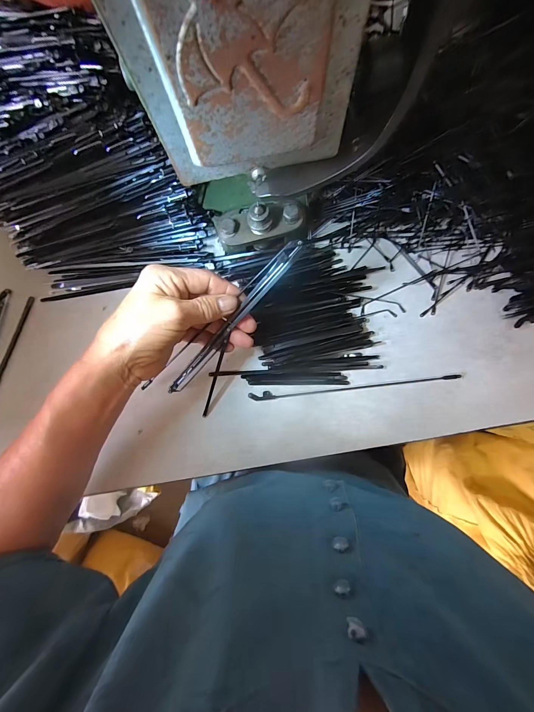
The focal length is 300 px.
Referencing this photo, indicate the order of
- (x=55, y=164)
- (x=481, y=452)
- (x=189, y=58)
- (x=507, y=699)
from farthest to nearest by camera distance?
1. (x=481, y=452)
2. (x=55, y=164)
3. (x=507, y=699)
4. (x=189, y=58)

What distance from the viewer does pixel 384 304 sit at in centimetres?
30.5

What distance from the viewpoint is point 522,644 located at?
0.527ft

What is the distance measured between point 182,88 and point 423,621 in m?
0.272

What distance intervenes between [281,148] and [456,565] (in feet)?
0.877

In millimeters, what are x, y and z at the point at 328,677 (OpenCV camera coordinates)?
(26, 136, 127)

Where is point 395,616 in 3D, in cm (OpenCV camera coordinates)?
(6.9, 13.9, 16.1)

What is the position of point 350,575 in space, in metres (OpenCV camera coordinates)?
(0.050, 0.132, 0.180)

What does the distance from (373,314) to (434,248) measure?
0.299 feet

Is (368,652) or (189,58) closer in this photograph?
(189,58)

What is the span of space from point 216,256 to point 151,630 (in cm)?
29.5

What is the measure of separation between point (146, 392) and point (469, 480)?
753mm

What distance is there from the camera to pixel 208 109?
0.411 feet

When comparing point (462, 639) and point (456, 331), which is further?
point (456, 331)

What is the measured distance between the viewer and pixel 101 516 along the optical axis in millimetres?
554

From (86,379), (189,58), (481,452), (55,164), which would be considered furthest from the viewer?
(481,452)

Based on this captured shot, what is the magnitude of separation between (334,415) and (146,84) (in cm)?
26.9

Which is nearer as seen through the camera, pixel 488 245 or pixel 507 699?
pixel 507 699

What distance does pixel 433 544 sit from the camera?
0.667ft

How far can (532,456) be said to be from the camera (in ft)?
2.158

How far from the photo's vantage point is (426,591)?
0.571 feet

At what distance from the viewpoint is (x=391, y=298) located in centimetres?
30.5

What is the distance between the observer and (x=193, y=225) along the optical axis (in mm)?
297
